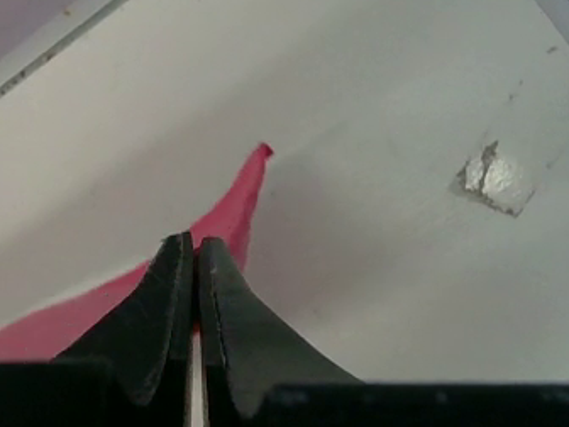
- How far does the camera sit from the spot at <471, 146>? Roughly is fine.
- 44 centimeters
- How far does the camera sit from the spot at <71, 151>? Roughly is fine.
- 51 centimeters
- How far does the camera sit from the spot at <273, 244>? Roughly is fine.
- 47 centimeters
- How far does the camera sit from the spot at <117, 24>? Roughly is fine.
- 50 centimeters
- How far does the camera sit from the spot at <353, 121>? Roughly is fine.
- 46 centimeters
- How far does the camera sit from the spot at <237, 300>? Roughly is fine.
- 10 centimeters
